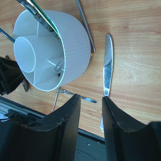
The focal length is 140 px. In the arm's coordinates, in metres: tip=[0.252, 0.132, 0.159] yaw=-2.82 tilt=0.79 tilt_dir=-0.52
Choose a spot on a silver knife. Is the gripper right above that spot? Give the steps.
Silver knife: pixel (108, 67)
Spot straight below the gripper: (136, 67)
Offset right in the image ~ -0.057 m
Offset up in the image ~ -0.006 m
Image right, in the arm's axes = (cos(yaw), sin(yaw)) = (cos(-2.82), sin(-2.82)) = (-0.949, -0.316)
Image up, in the arm's axes = (-sin(yaw), cos(yaw)) = (0.316, -0.949)
Move = offset right * image right + offset up * image up = -0.057 * (-0.949, -0.316) + (-0.006) * (0.316, -0.949) = (0.052, 0.024) m
New position = tip + move = (0.252, 0.132) + (0.052, 0.024) = (0.304, 0.156) m
Length of the move = sqrt(0.052**2 + 0.024**2) = 0.057 m
Lined up (within 0.02 m)? 0.057 >= 0.02, so no
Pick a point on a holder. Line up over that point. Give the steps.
Holder: pixel (51, 53)
Spot straight below the gripper: (136, 67)
Offset right in the image ~ -0.128 m
Offset up in the image ~ 0.027 m
Image right, in the arm's axes = (cos(yaw), sin(yaw)) = (cos(-2.82), sin(-2.82)) = (-0.949, -0.316)
Image up, in the arm's axes = (-sin(yaw), cos(yaw)) = (0.316, -0.949)
Move = offset right * image right + offset up * image up = -0.128 * (-0.949, -0.316) + 0.027 * (0.316, -0.949) = (0.130, 0.015) m
New position = tip + move = (0.252, 0.132) + (0.130, 0.015) = (0.382, 0.147) m
Length of the move = sqrt(0.130**2 + 0.015**2) = 0.131 m
Lined up already (within 0.02 m)? 0.131 >= 0.02, so no
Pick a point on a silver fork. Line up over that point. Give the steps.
Silver fork: pixel (88, 99)
Spot straight below the gripper: (136, 67)
Offset right in the image ~ -0.112 m
Offset up in the image ~ -0.095 m
Image right, in the arm's axes = (cos(yaw), sin(yaw)) = (cos(-2.82), sin(-2.82)) = (-0.949, -0.316)
Image up, in the arm's axes = (-sin(yaw), cos(yaw)) = (0.316, -0.949)
Move = offset right * image right + offset up * image up = -0.112 * (-0.949, -0.316) + (-0.095) * (0.316, -0.949) = (0.076, 0.126) m
New position = tip + move = (0.252, 0.132) + (0.076, 0.126) = (0.328, 0.258) m
Length of the move = sqrt(0.076**2 + 0.126**2) = 0.147 m
Lined up already (within 0.02 m)? 0.147 >= 0.02, so no
